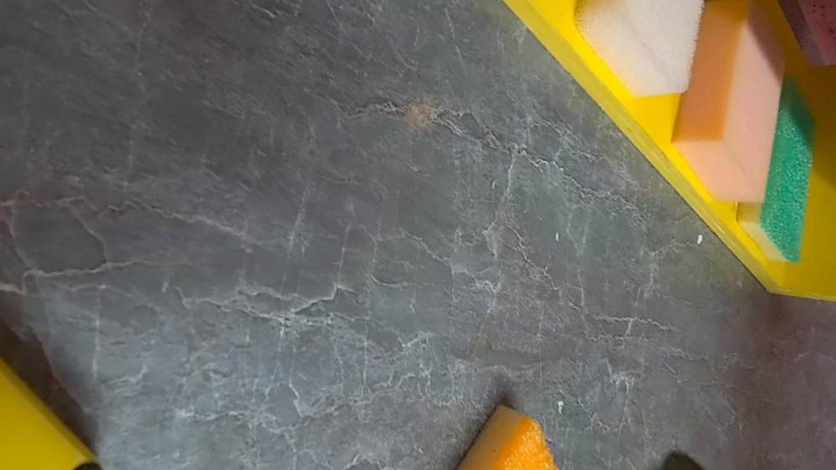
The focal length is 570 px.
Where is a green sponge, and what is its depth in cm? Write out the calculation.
Position in the image: (776, 219)
Edge pixels: (766, 256), (789, 78)
Apparent span = √((789 − 766)² + (256 − 78)²) = 179 px
Actual span ≈ 12.4 cm
Distance = focal length × actual span ÷ apparent span = 570 × 12.4 ÷ 179 = 39.5 cm
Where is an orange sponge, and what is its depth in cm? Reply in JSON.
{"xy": [726, 121], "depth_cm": 32.4}
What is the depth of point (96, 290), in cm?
15.3
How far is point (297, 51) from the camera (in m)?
0.193
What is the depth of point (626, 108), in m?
0.309
